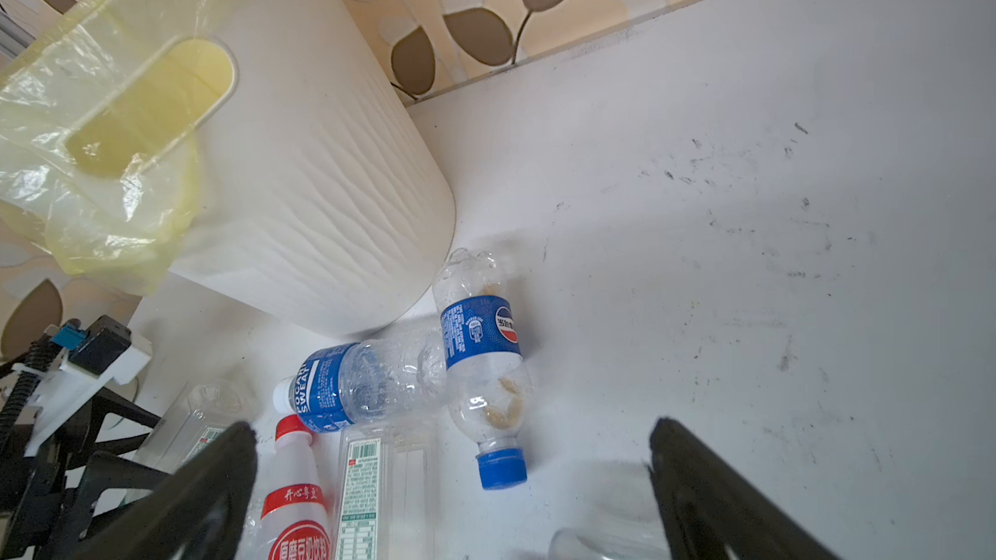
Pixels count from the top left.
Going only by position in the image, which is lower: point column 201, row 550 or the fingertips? Point column 201, row 550 is lower in the image.
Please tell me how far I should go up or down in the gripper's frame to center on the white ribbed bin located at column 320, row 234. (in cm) Shift 4.8 centimetres down.
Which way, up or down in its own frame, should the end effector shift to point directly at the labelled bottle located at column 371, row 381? Move the gripper down.
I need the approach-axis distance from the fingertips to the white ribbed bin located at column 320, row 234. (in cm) 18.9 centimetres ahead.
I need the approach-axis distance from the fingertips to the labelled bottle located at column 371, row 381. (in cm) 15.5 centimetres ahead.
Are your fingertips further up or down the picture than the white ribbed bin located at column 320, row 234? The fingertips are further down in the picture.
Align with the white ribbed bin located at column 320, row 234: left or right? From what I can see, left.
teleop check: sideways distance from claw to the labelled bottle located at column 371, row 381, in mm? Maybe 61 millimetres left.
